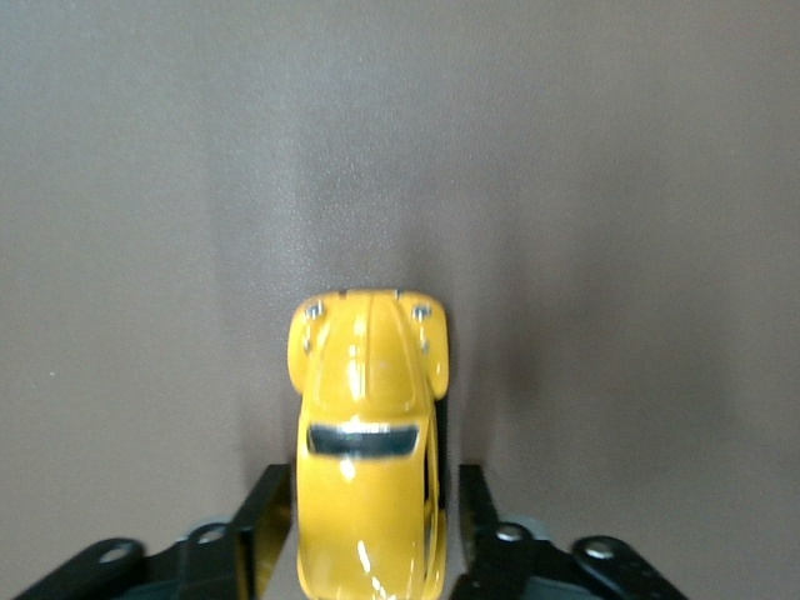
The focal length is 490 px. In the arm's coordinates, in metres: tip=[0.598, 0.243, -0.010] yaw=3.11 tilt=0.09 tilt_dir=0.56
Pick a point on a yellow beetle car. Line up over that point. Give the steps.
Yellow beetle car: at (366, 445)
Spot straight below the gripper: (373, 488)
Offset right in the image ≈ 0.005 m
Offset up in the image ≈ 0.031 m
Image right, in the arm's axes = (cos(yaw), sin(yaw)) = (cos(3.11), sin(3.11)) = (-1.000, 0.032)
Image up, in the arm's axes = (-sin(yaw), cos(yaw)) = (-0.032, -1.000)
Move = offset right * image right + offset up * image up = 0.005 * (-1.000, 0.032) + 0.031 * (-0.032, -1.000) = (-0.006, -0.031) m
Target = tip + move = (0.598, 0.243) + (-0.006, -0.031) = (0.592, 0.212) m
Distance to move = sqrt((-0.006)^2 + (-0.031)^2) = 0.032 m
Lined up before moving (within 0.02 m)? 0.032 >= 0.02, so no
